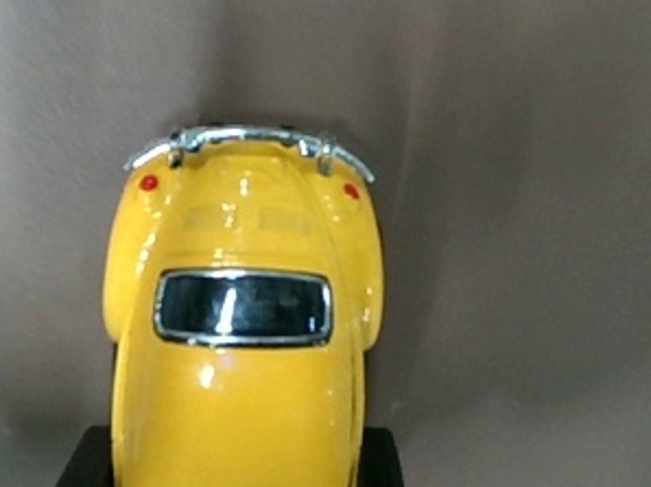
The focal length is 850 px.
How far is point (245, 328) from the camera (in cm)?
12.5
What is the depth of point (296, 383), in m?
0.126
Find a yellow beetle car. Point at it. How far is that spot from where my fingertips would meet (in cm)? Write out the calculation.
Where the fingertips would meet: at (237, 475), depth ≈ 16.4 cm
Yellow beetle car: at (243, 267), depth ≈ 12.6 cm
Ahead = object depth - fingertip depth = 12.6 - 16.4 = -3.8 cm
Right of the fingertips ≈ 0.3 cm
Down from the fingertips ≈ -4.6 cm
Straight-line distance = √(ahead² + right² + down²) = √((-3.8)² + 0.3² + (-4.6)²) = 6.0 cm
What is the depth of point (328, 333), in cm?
12.7
